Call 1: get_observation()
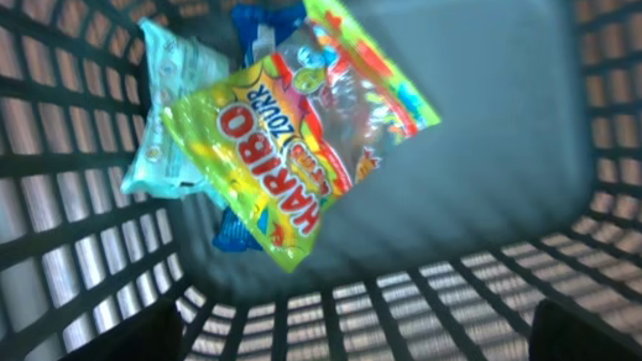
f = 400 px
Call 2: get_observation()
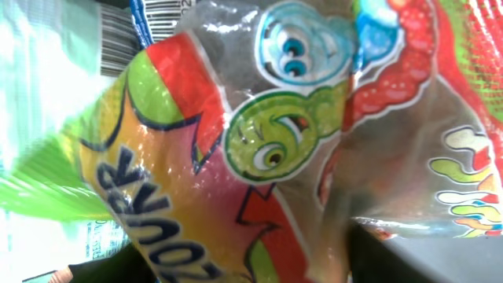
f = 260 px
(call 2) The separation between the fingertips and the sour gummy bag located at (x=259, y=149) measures 5.1 centimetres.
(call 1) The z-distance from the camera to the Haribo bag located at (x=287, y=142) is 26.1 centimetres.
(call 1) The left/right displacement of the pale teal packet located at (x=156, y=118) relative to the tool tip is 12.9 centimetres left.
